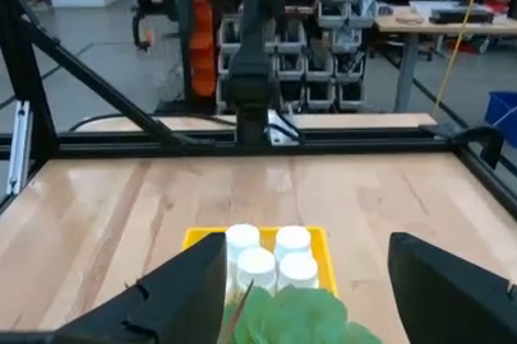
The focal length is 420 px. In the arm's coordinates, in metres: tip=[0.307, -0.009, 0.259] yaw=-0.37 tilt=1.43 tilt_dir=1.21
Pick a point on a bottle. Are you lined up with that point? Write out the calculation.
Bottle: pixel (257, 260)
Going straight down, the gripper lands: below the picture
Error right in the picture ~ -0.024 m
Error up in the picture ~ 0.222 m
Picture right, in the arm's axes = (cos(yaw), sin(yaw)) = (cos(-0.37), sin(-0.37)) = (0.932, -0.362)
Picture up, in the arm's axes = (-sin(yaw), cos(yaw)) = (0.362, 0.932)
Move = error right * picture right + error up * picture up = -0.024 * (0.932, -0.362) + 0.222 * (0.362, 0.932) = (0.058, 0.216) m
Goal = tip + move = (0.307, -0.009) + (0.058, 0.216) = (0.365, 0.207) m
Distance to move = sqrt(0.058**2 + 0.216**2) = 0.224 m
Lined up (within 0.02 m)? 0.224 >= 0.02, so no
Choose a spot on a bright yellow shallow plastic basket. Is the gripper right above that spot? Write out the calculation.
Bright yellow shallow plastic basket: pixel (319, 238)
Going straight down, the gripper lands: below the picture
Error right in the picture ~ 0.044 m
Error up in the picture ~ 0.288 m
Picture right, in the arm's axes = (cos(yaw), sin(yaw)) = (cos(-0.37), sin(-0.37)) = (0.932, -0.362)
Picture up, in the arm's axes = (-sin(yaw), cos(yaw)) = (0.362, 0.932)
Move = error right * picture right + error up * picture up = 0.044 * (0.932, -0.362) + 0.288 * (0.362, 0.932) = (0.145, 0.252) m
Goal = tip + move = (0.307, -0.009) + (0.145, 0.252) = (0.452, 0.243) m
Distance to move = sqrt(0.145**2 + 0.252**2) = 0.291 m
Lined up (within 0.02 m)? 0.291 >= 0.02, so no
